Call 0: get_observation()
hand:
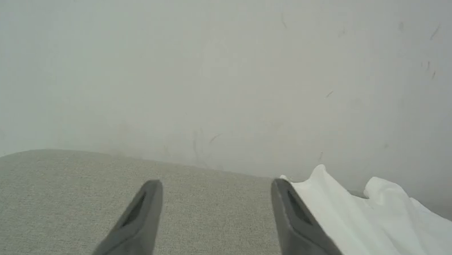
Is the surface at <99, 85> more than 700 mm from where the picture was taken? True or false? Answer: false
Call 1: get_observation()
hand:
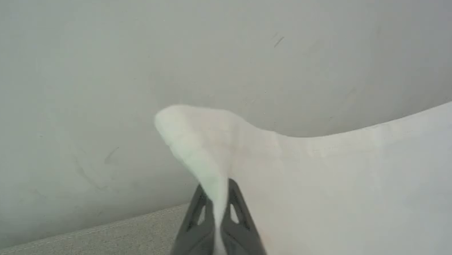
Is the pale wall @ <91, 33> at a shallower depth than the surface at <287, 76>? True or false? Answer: true
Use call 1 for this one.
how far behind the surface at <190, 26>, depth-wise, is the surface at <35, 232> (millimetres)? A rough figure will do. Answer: The surface at <35, 232> sits 112 mm further back.
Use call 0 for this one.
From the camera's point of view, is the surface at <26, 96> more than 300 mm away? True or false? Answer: true
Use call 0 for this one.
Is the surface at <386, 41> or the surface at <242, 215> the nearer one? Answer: That's the surface at <242, 215>.
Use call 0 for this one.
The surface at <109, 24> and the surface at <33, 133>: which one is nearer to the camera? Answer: It looks like the surface at <109, 24> is nearer.
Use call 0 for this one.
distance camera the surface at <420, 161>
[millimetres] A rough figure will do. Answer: Looks like 592 mm.
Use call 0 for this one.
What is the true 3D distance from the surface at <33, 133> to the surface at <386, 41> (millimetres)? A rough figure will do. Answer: About 704 mm.
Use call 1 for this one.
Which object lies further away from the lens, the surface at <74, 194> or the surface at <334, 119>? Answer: Probably the surface at <334, 119>.
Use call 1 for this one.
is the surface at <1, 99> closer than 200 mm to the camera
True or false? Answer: false
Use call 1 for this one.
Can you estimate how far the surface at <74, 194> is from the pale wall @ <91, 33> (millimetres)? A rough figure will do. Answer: Somewhere around 223 mm.
